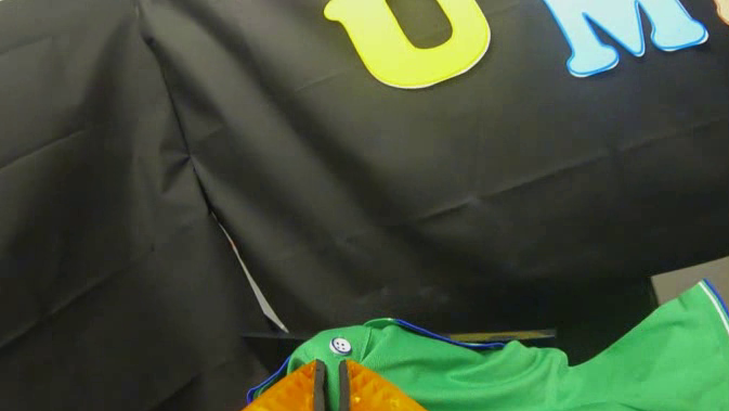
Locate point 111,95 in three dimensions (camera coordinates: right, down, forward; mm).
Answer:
(-627, -323, 684)

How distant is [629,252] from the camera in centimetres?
62.2

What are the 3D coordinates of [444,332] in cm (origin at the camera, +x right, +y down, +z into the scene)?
(20.6, 36.2, 82.5)

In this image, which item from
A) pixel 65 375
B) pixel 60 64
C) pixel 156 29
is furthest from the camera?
pixel 156 29

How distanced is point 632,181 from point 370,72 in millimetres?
614

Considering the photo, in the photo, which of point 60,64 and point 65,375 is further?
point 60,64

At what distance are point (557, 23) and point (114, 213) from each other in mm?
1047

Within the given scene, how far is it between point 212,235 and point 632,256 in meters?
0.980

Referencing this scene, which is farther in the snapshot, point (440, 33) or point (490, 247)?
point (490, 247)

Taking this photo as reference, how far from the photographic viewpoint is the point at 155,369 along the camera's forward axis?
2.106 feet

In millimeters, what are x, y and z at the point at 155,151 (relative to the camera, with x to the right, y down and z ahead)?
(-502, -155, 744)

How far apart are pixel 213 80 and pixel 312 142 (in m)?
0.311

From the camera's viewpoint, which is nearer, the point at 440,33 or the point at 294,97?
the point at 440,33

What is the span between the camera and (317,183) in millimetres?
788

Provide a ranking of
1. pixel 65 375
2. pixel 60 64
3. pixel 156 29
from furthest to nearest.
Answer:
pixel 156 29
pixel 60 64
pixel 65 375

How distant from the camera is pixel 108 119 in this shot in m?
0.673

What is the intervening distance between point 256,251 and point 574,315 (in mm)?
799

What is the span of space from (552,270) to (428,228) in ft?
1.007

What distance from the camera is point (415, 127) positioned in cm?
71.0

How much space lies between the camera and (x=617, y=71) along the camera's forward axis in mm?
521

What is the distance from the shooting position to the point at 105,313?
1.924 ft

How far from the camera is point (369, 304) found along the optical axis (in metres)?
0.846

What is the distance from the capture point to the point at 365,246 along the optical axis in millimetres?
811
